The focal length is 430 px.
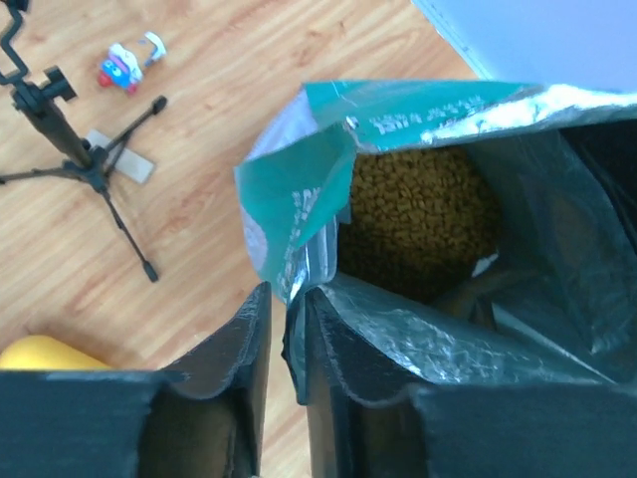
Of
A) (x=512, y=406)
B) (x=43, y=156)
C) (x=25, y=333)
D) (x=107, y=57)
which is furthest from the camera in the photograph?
(x=107, y=57)

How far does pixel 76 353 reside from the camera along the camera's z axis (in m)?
0.374

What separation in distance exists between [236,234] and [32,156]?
226 millimetres

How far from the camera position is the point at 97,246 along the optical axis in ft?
1.402

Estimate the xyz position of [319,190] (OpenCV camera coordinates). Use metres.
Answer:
(0.000, -0.014, 0.125)

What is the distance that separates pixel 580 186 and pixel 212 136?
0.392 metres

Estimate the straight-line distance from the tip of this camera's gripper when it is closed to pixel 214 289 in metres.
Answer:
0.318

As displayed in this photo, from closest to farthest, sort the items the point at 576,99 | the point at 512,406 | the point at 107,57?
the point at 512,406, the point at 576,99, the point at 107,57

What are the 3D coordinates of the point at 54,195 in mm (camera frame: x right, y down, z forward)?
(-273, -45, 425)

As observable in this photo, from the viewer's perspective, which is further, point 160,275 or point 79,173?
point 160,275

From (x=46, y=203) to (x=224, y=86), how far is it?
0.753 ft

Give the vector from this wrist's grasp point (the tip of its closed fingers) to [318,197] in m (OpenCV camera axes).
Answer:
(0.011, -0.031, -0.023)

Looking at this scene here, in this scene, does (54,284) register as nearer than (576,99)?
No

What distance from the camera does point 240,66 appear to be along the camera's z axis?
495 mm

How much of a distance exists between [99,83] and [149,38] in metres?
0.073

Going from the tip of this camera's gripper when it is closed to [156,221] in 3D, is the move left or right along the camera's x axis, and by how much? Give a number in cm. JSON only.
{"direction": "left", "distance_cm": 16.1}

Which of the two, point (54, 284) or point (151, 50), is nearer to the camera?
point (54, 284)

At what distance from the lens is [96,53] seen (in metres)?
0.458

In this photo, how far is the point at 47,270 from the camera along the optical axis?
0.413 meters

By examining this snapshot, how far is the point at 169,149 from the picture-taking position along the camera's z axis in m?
0.461

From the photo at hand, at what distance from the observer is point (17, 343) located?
359 mm

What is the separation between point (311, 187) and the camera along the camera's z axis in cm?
12.8

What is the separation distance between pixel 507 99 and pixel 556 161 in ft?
0.226

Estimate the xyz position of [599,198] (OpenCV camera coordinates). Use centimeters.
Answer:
(9.6, -1.4, 15.2)

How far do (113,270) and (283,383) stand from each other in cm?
21.1

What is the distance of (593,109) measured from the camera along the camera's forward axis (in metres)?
0.110

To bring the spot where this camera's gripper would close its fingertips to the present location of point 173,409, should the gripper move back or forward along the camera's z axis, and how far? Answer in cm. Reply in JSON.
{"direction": "back", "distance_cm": 11.6}
